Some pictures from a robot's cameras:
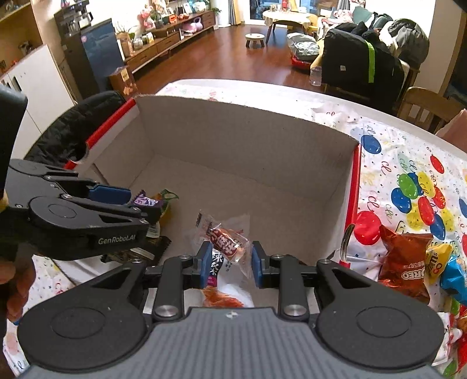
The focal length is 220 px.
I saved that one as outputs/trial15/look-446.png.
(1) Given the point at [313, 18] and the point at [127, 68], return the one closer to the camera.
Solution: point at [127, 68]
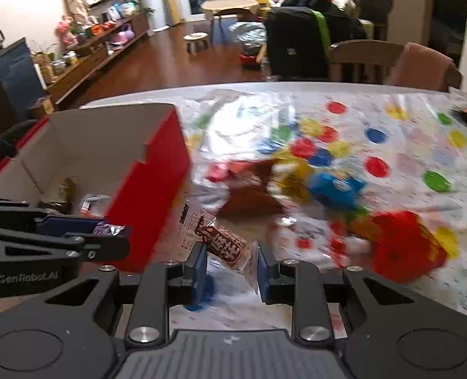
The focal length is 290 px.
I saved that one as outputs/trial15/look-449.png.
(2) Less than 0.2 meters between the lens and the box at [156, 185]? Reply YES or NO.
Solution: NO.
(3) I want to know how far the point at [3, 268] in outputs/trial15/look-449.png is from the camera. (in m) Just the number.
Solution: 0.09
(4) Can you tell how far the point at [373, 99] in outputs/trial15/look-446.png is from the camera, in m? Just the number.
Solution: 1.40
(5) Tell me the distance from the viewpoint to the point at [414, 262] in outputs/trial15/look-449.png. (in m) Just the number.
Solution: 0.25
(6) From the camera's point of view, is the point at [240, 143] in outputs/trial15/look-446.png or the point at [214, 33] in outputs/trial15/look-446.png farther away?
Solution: point at [214, 33] in outputs/trial15/look-446.png
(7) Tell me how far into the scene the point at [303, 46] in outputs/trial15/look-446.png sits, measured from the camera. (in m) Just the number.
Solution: 1.85
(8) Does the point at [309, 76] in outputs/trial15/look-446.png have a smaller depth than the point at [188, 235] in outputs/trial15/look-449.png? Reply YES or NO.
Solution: NO.
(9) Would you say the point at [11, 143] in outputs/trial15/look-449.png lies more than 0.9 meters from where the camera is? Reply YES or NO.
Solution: NO.
